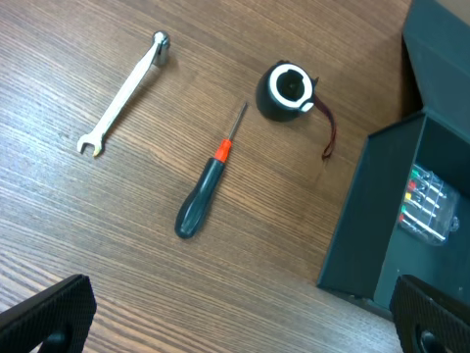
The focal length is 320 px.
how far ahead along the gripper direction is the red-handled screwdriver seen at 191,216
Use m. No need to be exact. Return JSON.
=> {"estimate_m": 0.16}
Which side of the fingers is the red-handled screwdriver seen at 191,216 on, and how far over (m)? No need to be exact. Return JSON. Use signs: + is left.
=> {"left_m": 0.05}
